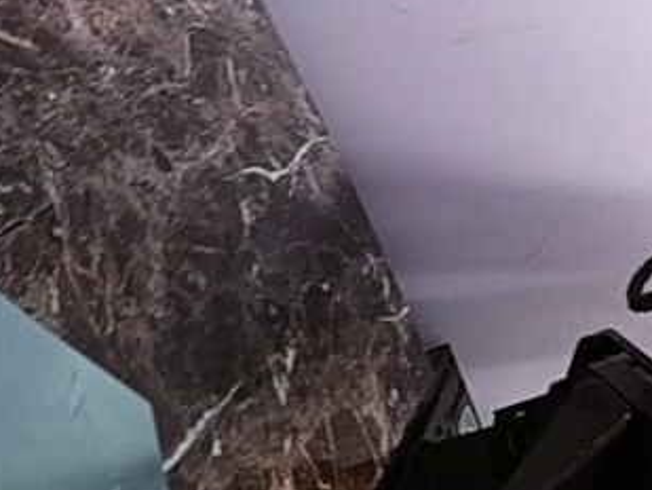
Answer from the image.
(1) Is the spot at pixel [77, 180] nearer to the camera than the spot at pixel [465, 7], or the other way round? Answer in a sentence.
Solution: Looking at the spot at pixel [465, 7] and the spot at pixel [77, 180], what sits nearer the lens is the spot at pixel [77, 180].
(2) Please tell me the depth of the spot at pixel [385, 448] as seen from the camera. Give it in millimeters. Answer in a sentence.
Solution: In camera coordinates, the spot at pixel [385, 448] has a depth of 496 mm.
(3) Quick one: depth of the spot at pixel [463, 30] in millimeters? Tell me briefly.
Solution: The spot at pixel [463, 30] sits 669 mm from the camera.
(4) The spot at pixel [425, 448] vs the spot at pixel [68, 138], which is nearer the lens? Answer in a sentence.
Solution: Looking at the spot at pixel [425, 448] and the spot at pixel [68, 138], what sits nearer the lens is the spot at pixel [68, 138].
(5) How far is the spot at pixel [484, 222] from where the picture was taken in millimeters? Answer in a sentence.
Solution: The range from the camera to the spot at pixel [484, 222] is 699 mm.
